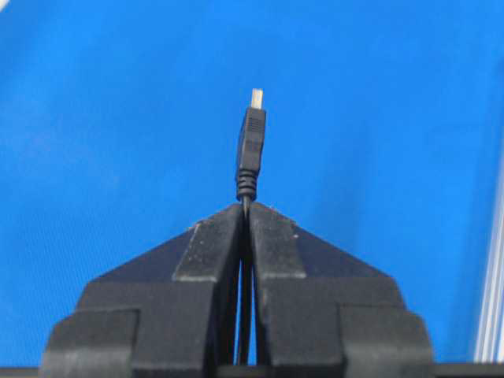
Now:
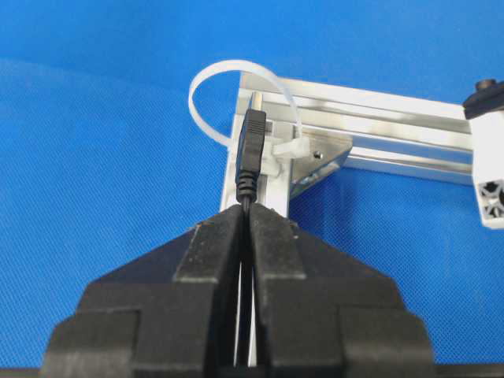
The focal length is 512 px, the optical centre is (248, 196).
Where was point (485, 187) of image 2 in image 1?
out of view
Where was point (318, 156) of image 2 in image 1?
out of view
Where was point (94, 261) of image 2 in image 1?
[396, 145]
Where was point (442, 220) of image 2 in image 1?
out of view
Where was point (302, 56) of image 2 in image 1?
out of view
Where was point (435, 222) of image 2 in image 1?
out of view
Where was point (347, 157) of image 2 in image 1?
out of view
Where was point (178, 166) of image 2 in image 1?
[466, 83]
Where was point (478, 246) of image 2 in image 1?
out of view
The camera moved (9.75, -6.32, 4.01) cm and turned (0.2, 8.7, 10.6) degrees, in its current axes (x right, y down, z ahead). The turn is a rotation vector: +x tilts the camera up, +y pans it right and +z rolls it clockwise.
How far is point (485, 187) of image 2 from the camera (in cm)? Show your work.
Same point in image 1: out of view, so can't triangulate
Depth by eye ≈ 13.8 cm
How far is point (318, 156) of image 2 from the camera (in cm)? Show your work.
Same point in image 1: out of view, so can't triangulate
Depth by eye ≈ 24.0 cm
